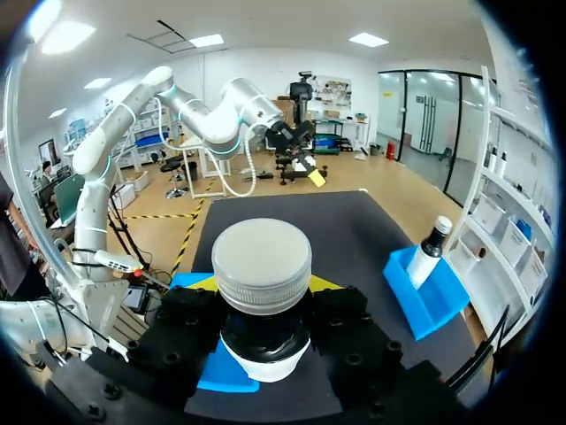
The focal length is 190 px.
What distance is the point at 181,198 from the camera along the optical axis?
2314 millimetres

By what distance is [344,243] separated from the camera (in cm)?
52.1

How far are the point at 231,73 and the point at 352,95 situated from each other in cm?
292.3

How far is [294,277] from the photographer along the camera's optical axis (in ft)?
0.231

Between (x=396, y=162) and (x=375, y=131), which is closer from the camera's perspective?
(x=396, y=162)

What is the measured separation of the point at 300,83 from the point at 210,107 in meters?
2.403

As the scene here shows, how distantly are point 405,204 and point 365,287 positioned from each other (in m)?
2.377

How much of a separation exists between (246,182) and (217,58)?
9.995 ft

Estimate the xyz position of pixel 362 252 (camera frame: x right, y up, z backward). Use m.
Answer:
(0.257, -0.131, -0.483)

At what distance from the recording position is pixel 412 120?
288.8 cm

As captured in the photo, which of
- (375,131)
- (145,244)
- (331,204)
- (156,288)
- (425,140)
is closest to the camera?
(331,204)

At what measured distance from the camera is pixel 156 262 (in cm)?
137.9

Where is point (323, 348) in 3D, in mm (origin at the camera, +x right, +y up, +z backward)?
(22, -60, -61)

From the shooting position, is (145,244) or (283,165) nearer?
(145,244)

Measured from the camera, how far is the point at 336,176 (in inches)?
112.87

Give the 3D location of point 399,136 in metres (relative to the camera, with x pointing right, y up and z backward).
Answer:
(2.995, 1.662, -3.454)

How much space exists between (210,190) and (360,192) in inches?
84.60

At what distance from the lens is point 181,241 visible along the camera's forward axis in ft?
5.335

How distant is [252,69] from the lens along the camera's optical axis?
3273 mm

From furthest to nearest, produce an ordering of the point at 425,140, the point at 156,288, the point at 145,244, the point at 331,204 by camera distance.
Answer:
the point at 425,140, the point at 145,244, the point at 156,288, the point at 331,204

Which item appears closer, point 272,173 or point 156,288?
point 156,288

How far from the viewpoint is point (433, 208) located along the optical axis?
199.8 centimetres

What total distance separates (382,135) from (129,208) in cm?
564.7
